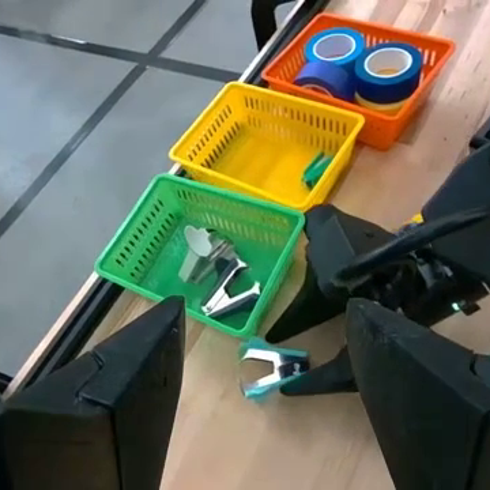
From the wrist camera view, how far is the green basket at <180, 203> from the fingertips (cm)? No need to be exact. It's 33 centimeters.
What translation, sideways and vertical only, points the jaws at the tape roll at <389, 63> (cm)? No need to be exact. Adjust 15 centimeters right and 8 centimeters up.
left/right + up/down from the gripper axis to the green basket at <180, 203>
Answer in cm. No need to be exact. It's 6 centimeters left and 5 centimeters down.
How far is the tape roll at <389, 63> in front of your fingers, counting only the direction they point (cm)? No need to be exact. 37 centimeters more.
